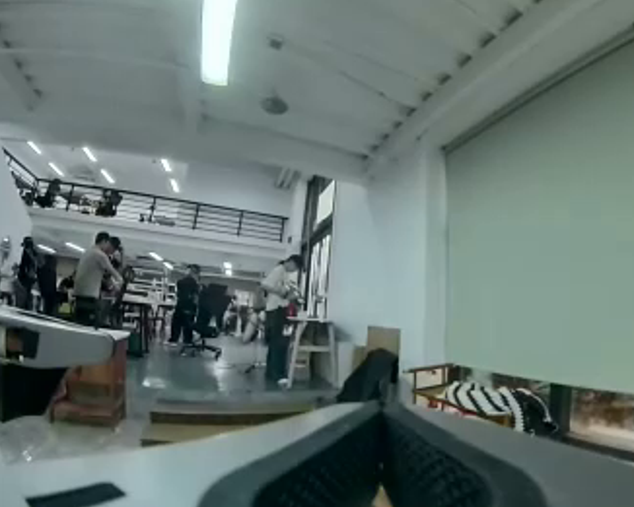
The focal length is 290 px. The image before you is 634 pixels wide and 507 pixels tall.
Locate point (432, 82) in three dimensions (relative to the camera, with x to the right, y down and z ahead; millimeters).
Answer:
(853, -1376, 2000)

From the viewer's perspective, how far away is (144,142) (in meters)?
2.784

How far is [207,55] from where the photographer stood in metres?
1.621

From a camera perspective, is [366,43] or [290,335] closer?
[366,43]

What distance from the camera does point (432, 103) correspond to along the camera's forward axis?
208.0 cm

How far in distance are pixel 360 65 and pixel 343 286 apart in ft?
8.294

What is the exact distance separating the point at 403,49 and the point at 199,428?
10.544 ft

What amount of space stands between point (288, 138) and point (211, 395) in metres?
2.639

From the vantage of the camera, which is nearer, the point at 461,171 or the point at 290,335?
the point at 461,171

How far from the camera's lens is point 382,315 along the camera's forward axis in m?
2.621

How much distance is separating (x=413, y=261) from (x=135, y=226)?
6.732 m

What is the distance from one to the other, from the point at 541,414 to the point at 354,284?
97.52 inches

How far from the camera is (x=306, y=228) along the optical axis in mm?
6444

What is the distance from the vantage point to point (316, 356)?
3442 millimetres

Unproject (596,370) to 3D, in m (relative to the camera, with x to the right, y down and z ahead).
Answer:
(1.251, 0.556, 0.900)

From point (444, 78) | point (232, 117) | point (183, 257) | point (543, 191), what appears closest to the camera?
point (543, 191)

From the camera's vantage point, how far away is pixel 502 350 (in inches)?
57.96

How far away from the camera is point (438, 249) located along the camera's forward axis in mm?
2119

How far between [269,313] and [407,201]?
2013 mm

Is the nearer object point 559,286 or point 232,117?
point 559,286

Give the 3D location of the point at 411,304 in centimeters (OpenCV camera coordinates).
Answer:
(73.2, 40.3, 219.5)

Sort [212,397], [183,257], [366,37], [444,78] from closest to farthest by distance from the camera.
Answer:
[366,37] → [444,78] → [212,397] → [183,257]

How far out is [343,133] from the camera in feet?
9.425
